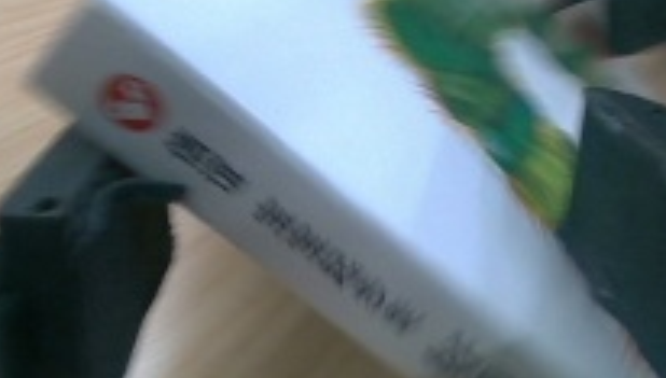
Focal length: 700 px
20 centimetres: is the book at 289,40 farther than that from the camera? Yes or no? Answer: No
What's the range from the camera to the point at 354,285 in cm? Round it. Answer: 9 centimetres
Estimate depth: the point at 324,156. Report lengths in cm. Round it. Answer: 8 centimetres
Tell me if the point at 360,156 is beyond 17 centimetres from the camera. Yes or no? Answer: No
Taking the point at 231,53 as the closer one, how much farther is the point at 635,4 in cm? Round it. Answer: 11 centimetres
